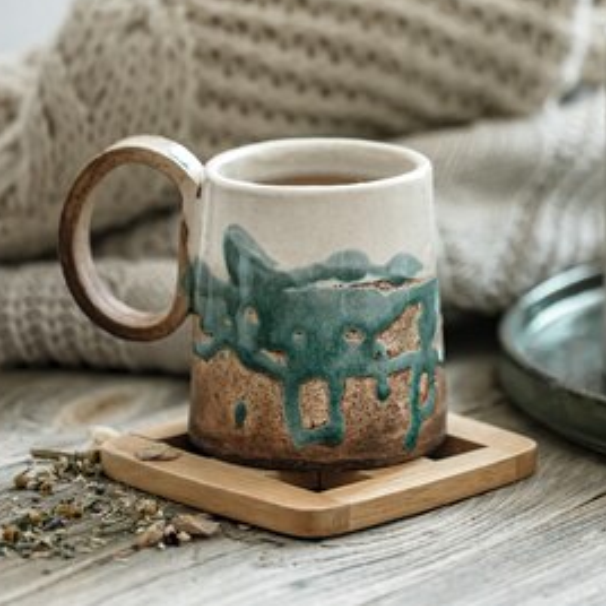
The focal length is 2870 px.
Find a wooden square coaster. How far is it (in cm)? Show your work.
Pixel: (322, 491)
Endpoints: (114, 478), (530, 473)
Span in the image = √((530 − 114)² + (478 − 473)²) = 416 px
True span ≈ 13.2 cm
Distance from the camera = focal length × true span / span in the image = 2870 × 13.2 / 416 = 91.1 cm
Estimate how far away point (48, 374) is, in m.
1.06
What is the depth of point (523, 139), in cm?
110.8
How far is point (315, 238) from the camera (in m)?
0.90
